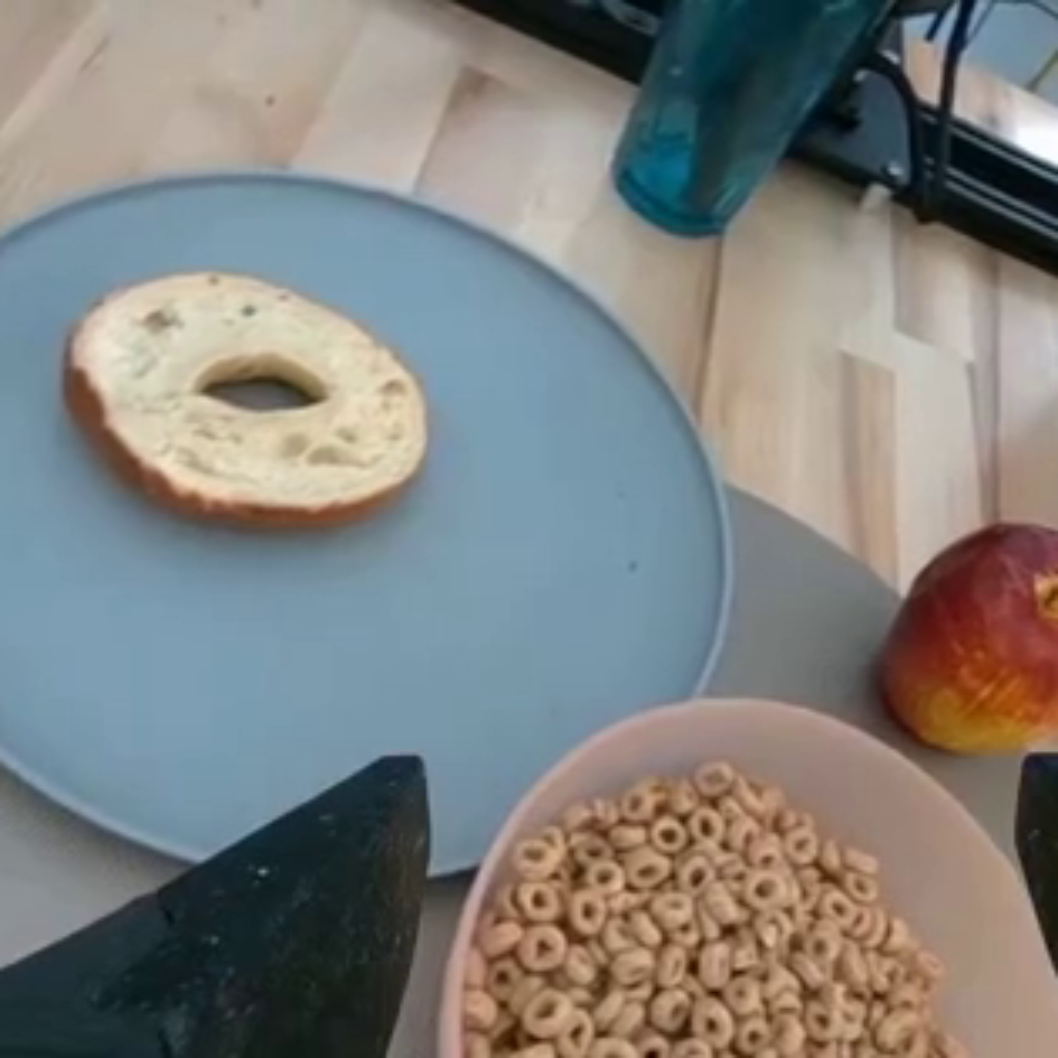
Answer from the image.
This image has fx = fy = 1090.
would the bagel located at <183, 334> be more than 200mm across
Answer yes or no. No
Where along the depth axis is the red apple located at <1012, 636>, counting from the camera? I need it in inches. 13.5in
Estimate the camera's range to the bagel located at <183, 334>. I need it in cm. 34.4cm
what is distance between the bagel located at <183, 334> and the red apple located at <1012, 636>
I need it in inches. 11.0in
